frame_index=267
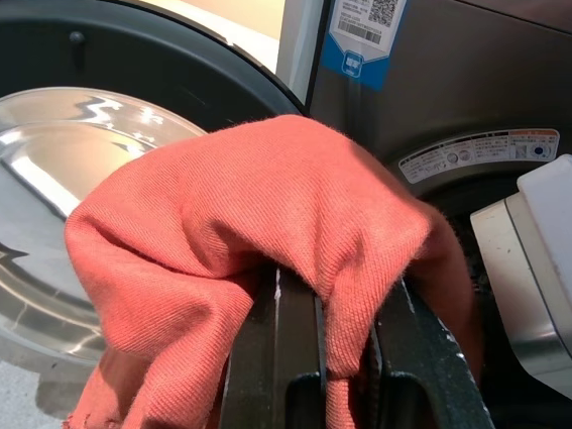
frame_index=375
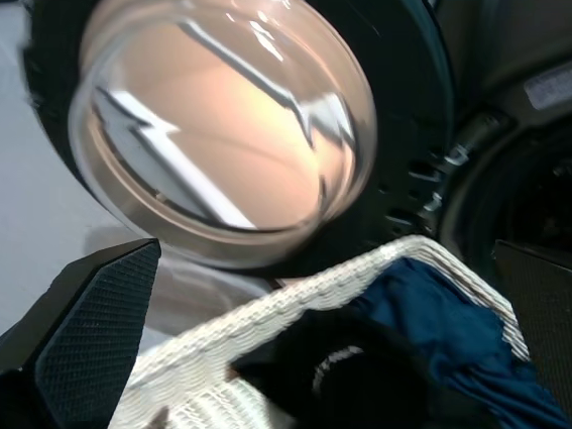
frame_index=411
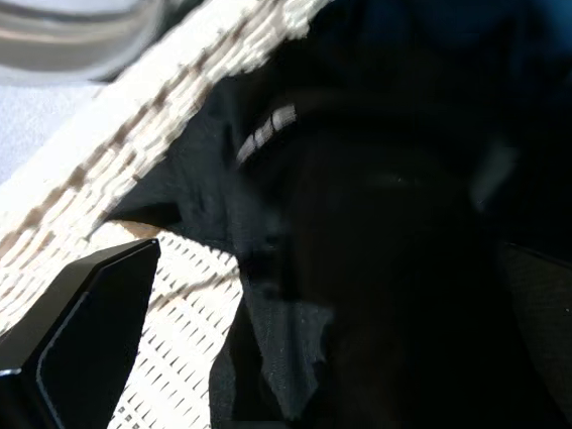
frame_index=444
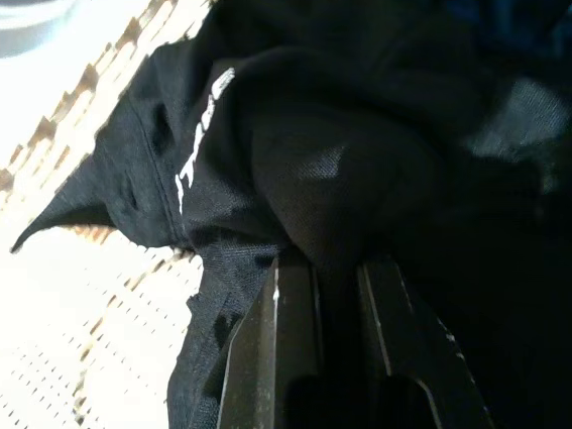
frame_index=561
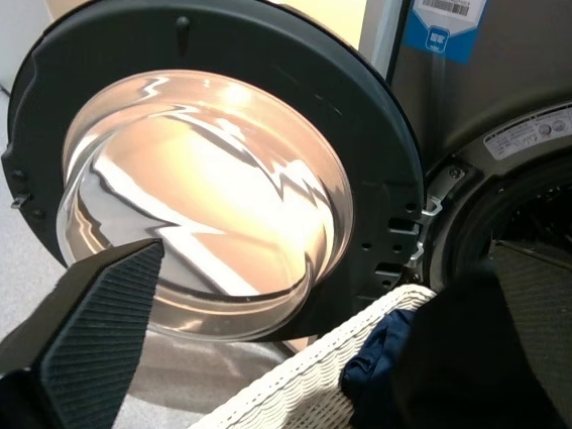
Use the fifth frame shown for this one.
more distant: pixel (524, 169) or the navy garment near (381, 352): navy garment near (381, 352)
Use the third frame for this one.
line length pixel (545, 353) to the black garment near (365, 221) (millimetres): 51
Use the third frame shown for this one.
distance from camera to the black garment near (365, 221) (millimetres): 106
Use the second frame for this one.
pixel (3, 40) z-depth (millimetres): 1296
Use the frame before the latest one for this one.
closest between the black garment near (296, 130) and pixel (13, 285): black garment near (296, 130)
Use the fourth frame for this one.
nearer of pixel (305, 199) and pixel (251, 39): pixel (305, 199)
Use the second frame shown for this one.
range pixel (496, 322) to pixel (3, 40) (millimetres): 1619
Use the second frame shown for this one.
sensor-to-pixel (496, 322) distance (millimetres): 376
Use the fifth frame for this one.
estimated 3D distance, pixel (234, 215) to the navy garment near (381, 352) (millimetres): 199
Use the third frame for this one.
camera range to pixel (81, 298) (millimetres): 72
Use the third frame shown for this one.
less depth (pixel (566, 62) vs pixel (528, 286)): pixel (528, 286)
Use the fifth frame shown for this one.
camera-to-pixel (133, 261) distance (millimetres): 92
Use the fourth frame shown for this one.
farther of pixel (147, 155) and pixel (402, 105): pixel (147, 155)
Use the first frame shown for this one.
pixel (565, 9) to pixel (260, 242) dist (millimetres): 257
